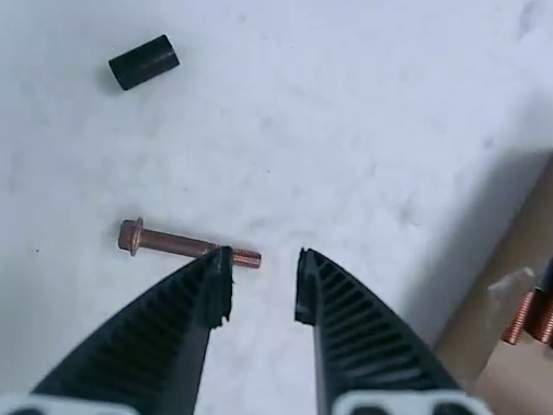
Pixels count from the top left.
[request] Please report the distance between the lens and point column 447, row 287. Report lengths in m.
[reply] It's 0.276 m away.
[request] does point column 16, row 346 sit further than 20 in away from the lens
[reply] no
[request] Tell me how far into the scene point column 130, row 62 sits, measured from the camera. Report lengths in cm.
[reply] Roughly 24.8 cm from the viewpoint.
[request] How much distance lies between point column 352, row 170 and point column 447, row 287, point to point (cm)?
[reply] The distance is about 8.1 cm.
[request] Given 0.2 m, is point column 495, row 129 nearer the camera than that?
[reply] no
